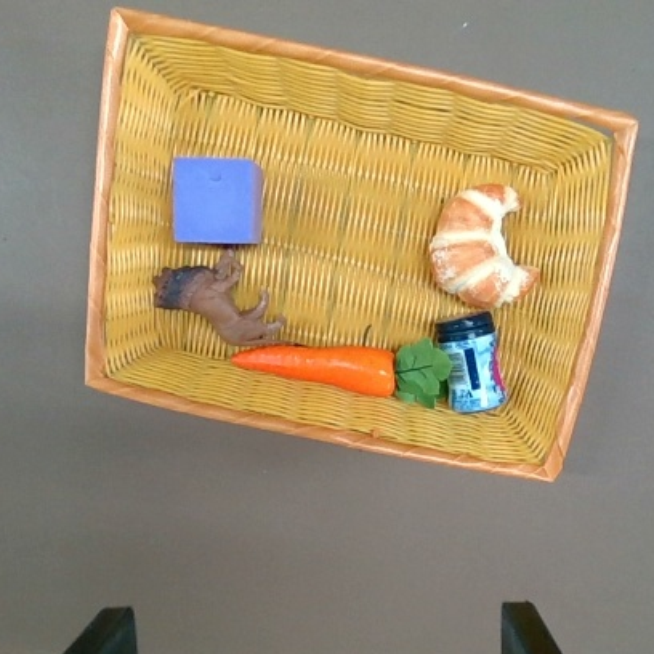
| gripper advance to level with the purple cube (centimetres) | 32.1 |
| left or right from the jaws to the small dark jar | right |
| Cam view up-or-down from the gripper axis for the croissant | up |
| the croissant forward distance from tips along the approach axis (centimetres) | 33.6 |
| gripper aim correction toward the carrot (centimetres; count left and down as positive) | (2.7, -3.7) |
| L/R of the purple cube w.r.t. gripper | left |
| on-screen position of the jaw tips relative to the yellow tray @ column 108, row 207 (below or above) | below |
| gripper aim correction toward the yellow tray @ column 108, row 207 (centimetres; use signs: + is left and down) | (17.8, -15.9) |
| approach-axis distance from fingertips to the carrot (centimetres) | 36.4 |
